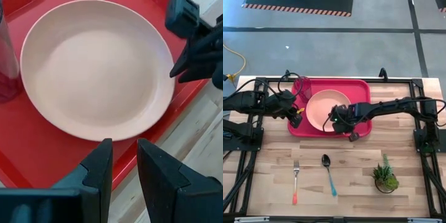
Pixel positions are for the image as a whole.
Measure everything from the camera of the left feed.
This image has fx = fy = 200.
Checking point column 171, row 197 against the plate at column 94, row 65, the farther from the camera turns out to be the plate at column 94, row 65.
From the camera's viewpoint, the farther of point column 193, row 139 and point column 48, row 107 is point column 193, row 139.
The vector from point column 122, row 33 to the plate at column 94, row 65 has a length of 8.5 cm.
The camera's distance to point column 50, row 183 comes out to 29.1 cm.
From the lens, point column 122, row 33 is about 37.6 cm away.
In camera coordinates, point column 65, row 149 has a depth of 30.9 cm.
In this image, the depth of point column 129, row 10 is roughly 36.4 cm.
